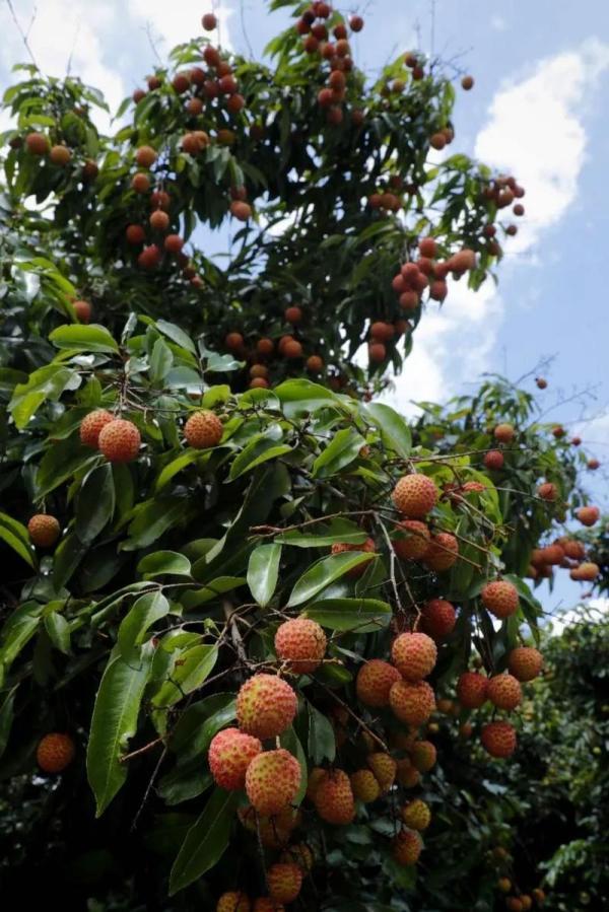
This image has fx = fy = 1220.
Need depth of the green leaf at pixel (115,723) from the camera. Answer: around 682 millimeters
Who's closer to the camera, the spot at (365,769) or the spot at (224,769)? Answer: the spot at (224,769)
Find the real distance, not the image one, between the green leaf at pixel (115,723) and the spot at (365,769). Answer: around 222 millimeters
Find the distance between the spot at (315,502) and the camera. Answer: around 908 millimeters
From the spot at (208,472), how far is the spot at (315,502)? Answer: around 83 millimeters
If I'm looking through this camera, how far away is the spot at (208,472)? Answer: around 908 millimeters
